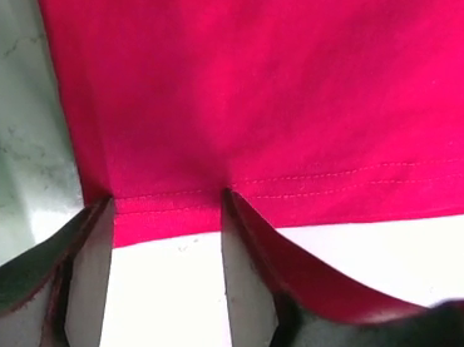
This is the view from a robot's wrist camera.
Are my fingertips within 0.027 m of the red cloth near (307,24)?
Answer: no
